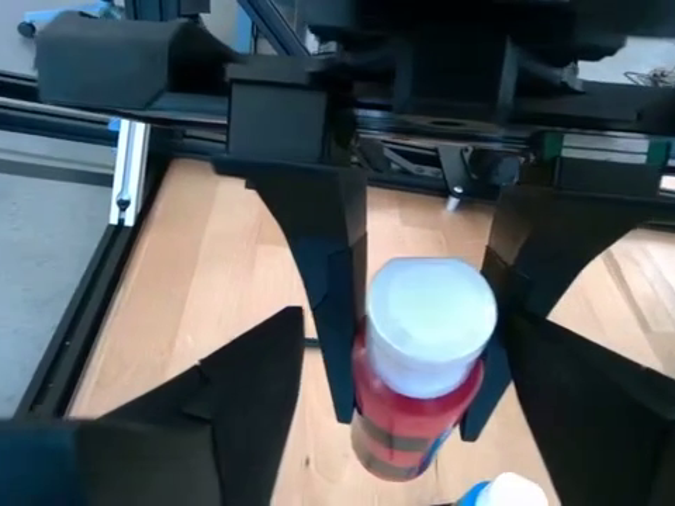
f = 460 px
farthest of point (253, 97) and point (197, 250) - point (197, 250)
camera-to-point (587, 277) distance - 0.47 metres
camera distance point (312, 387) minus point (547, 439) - 0.24 metres
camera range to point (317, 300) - 0.11 metres
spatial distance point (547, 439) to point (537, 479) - 0.27 metres
